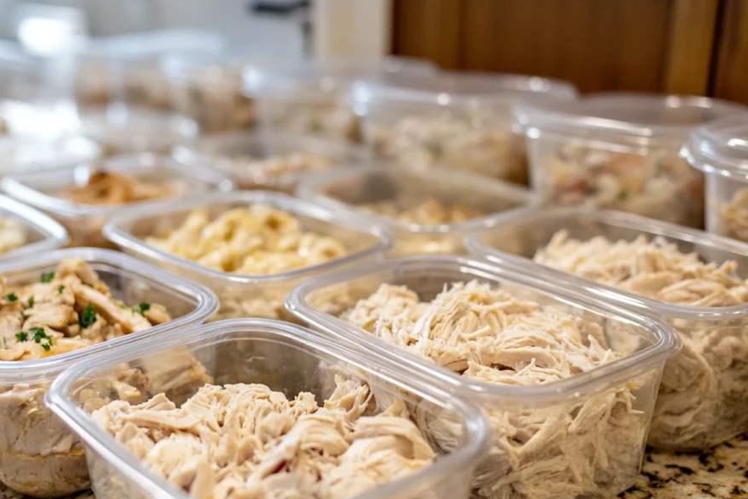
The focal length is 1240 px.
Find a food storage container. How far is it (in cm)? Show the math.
Pixel: (523, 419)
Edge pixels: (336, 273), (638, 468)
Span in the image = √((638 - 336)² + (468 - 273)²) = 359 px
Physical span ≈ 14.8 cm
Distance from the camera = focal length × physical span / span in the image = 1240 × 14.8 / 359 = 51.1 cm
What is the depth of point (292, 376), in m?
0.551
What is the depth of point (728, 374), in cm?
55.5
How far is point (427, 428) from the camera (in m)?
0.498
